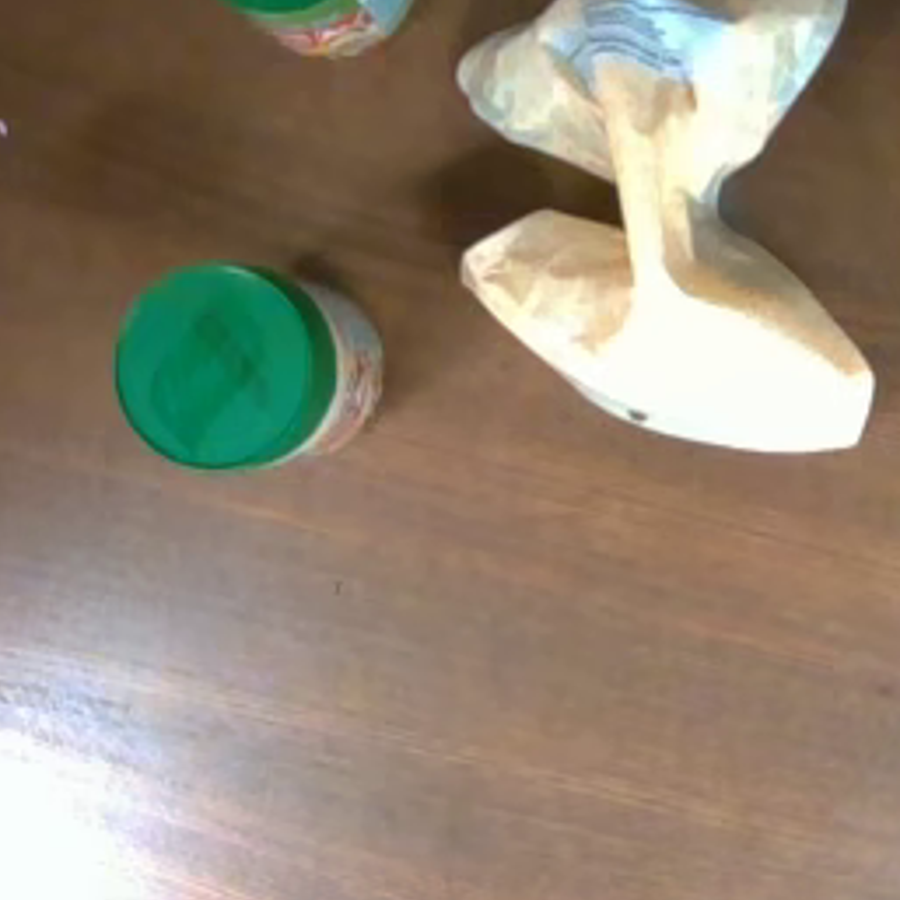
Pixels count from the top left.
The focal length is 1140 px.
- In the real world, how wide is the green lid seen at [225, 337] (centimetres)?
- 6.8 centimetres or so.
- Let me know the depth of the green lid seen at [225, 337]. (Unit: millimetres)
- I'd say 355 millimetres.
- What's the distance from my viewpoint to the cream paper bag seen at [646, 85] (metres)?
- Close to 0.364 metres.
